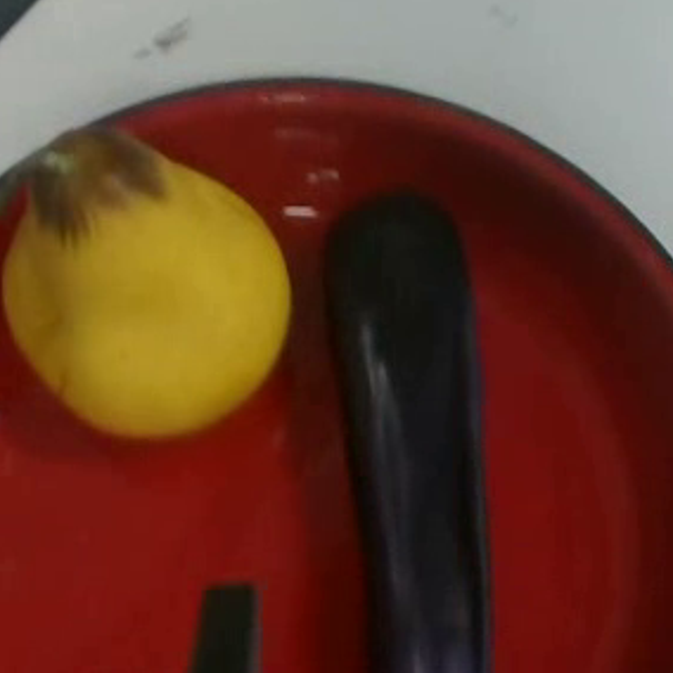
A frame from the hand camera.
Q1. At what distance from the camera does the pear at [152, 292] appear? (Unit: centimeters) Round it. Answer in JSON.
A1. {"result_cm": 36}

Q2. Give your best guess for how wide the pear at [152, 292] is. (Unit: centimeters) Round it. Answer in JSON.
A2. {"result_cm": 8}

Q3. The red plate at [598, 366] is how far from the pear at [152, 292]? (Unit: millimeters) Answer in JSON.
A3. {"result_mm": 124}

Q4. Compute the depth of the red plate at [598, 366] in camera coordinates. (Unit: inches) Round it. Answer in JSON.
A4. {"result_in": 16}

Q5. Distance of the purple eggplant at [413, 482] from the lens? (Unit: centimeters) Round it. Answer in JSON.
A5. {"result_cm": 37}

